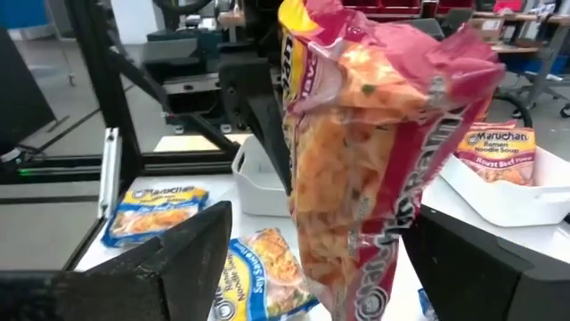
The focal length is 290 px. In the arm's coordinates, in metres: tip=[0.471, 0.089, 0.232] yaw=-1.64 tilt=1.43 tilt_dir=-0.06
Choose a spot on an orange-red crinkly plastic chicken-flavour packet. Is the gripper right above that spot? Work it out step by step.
Orange-red crinkly plastic chicken-flavour packet: pixel (388, 89)
Going straight down, the gripper lands at: (314, 210)
Error right in the image ≈ 0.015 m
Error up in the image ≈ -0.021 m, after correcting for the viewing angle (in raw pixels, the point is above the landing spot)
Image right, in the arm's axes = (cos(yaw), sin(yaw)) = (cos(-1.64), sin(-1.64)) = (-0.069, -0.998)
Image up, in the arm's axes = (-sin(yaw), cos(yaw)) = (0.998, -0.069)
Move = error right × image right + error up × image up = 0.015 × (-0.069, -0.998) + (-0.021) × (0.998, -0.069) = (-0.022, -0.014) m
Goal = tip + move = (0.471, 0.089) + (-0.022, -0.014) = (0.449, 0.075) m
Length of the move = √((-0.022)² + (-0.014)²) = 0.026 m
Lined up (within 0.02 m)? 0.026 ≥ 0.02, so no
